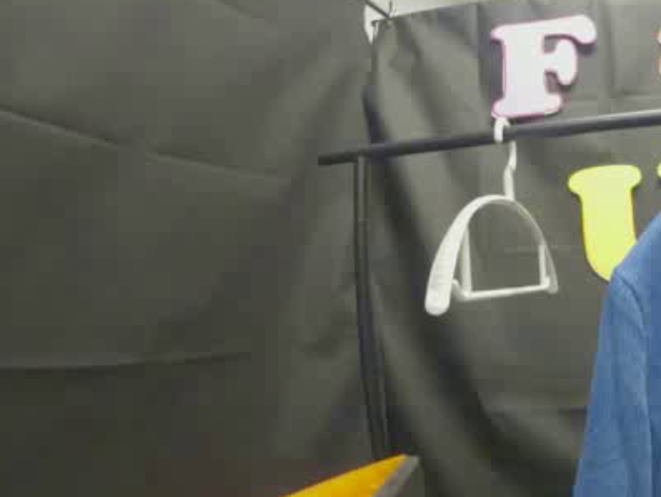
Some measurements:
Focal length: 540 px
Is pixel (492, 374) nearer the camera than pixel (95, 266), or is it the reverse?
Pixel (95, 266).
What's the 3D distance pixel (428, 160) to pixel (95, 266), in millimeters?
About 845 mm.
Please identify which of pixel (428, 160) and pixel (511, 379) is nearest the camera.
Pixel (511, 379).
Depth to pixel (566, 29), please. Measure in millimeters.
About 1178 mm.
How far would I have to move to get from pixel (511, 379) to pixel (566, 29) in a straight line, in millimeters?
About 1010 mm.
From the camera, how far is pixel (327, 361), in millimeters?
About 1169 mm.
